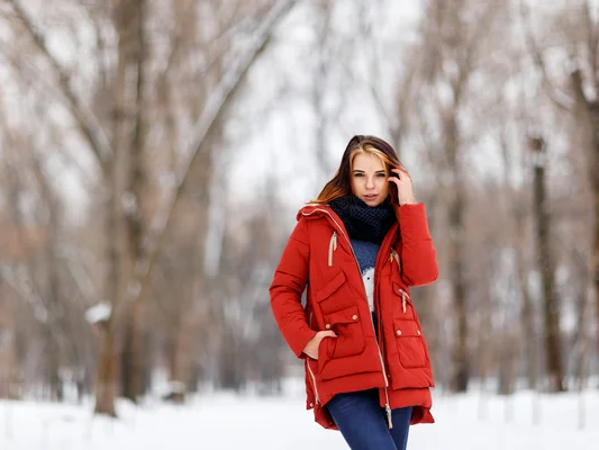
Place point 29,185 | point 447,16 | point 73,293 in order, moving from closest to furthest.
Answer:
point 447,16 → point 29,185 → point 73,293

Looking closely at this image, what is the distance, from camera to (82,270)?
31.1 meters

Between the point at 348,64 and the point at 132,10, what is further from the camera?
the point at 348,64

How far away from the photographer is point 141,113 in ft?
43.2

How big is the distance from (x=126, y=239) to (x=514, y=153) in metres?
14.7

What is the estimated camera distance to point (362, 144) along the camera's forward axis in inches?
132

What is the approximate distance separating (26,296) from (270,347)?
80.4 feet

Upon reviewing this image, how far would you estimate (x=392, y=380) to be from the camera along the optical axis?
3.03m

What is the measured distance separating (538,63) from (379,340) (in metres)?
9.34

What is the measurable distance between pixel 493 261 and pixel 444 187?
19.7 metres

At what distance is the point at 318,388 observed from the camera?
121 inches

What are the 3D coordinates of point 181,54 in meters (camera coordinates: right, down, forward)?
(-2.85, -4.11, 19.69)

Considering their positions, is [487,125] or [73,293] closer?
[487,125]

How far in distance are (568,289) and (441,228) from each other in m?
6.74

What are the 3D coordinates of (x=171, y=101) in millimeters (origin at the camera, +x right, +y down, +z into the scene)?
(-3226, -3098, 20531)

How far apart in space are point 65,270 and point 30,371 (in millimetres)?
17239

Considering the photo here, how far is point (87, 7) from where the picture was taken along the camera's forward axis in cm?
1183

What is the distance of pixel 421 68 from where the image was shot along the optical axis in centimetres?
2019

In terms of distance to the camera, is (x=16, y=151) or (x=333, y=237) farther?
(x=16, y=151)

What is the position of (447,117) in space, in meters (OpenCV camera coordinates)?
(3.70, -2.68, 20.33)

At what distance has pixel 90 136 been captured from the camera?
35.7ft

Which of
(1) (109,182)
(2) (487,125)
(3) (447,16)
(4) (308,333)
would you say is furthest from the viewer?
(2) (487,125)

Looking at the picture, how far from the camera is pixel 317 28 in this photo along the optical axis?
21.2 m
